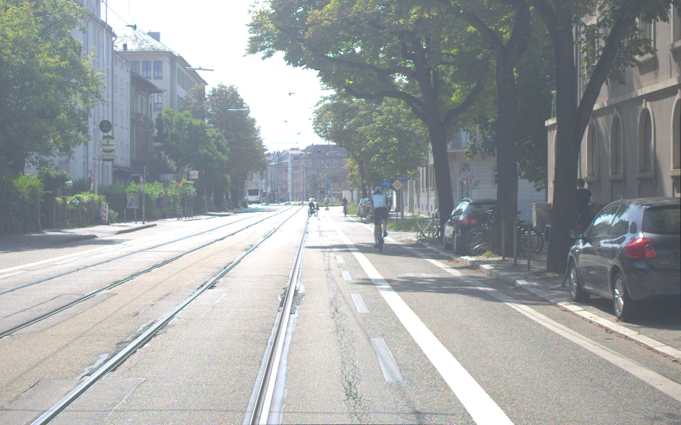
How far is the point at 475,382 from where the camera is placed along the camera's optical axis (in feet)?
33.1

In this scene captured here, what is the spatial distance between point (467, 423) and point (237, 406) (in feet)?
5.70

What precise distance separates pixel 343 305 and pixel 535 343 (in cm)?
455

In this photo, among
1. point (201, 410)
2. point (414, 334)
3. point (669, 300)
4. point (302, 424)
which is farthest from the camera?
point (669, 300)

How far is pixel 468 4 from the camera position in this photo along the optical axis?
27.0m

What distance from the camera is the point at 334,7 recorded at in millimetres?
39833

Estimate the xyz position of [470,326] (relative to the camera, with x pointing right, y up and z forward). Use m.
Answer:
(1.59, -1.41, 14.63)

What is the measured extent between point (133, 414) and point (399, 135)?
5493cm

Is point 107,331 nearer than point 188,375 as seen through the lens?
No

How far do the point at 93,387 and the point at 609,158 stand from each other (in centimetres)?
2915

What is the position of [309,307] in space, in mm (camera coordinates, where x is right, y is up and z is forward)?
(-400, -1362, 16800)

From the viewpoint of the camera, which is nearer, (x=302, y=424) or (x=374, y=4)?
(x=302, y=424)

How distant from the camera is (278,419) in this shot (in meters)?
8.43

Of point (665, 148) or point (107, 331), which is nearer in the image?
point (107, 331)

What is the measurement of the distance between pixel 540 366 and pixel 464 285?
33.5 feet

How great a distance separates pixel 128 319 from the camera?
49.2 ft

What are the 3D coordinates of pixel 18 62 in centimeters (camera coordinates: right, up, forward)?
(-1089, 494, 4146)

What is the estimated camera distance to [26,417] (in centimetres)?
838

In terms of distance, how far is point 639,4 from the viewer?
69.8 feet

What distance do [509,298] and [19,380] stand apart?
1028 centimetres

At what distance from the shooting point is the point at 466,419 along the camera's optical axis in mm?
8315

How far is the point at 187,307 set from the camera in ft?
55.1

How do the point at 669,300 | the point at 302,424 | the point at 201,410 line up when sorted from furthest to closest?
the point at 669,300 → the point at 201,410 → the point at 302,424
